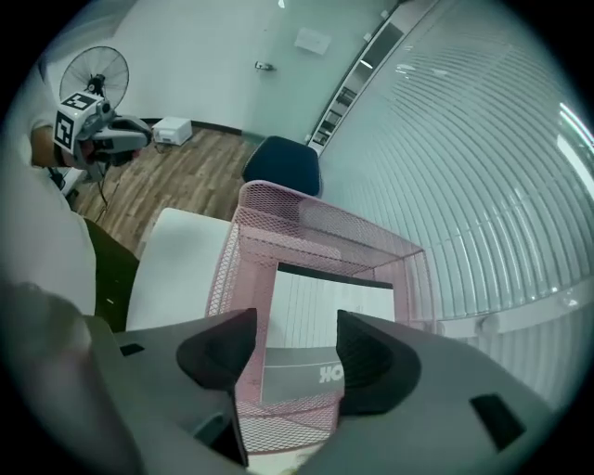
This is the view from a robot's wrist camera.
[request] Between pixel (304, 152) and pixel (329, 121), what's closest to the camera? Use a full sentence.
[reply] Of pixel (304, 152) and pixel (329, 121), nearest the camera position is pixel (304, 152).
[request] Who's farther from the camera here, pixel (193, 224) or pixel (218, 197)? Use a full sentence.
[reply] Comparing pixel (193, 224) with pixel (218, 197), the object at greater depth is pixel (218, 197).
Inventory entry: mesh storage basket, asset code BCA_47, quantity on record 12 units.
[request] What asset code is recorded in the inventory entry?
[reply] BCA_47
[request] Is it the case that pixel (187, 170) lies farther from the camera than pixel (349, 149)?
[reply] Yes
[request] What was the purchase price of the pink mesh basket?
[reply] The price of the basket cannot be determined from the photo.
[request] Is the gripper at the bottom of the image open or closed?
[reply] It is open.
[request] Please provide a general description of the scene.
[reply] The view, taken through a wide-angle lens, shows a pink mesh basket on a white surface with a pad of paper inside it, between the two dark jaws of a gripper. Beyond it are a dark chair, a wood-look floor, a fan and a ribbed translucent partition. On the left, a person is holding another device that bears black-and-white square markers.
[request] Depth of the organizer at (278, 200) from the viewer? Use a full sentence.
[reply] The organizer at (278, 200) is at a depth of 145 millimeters.
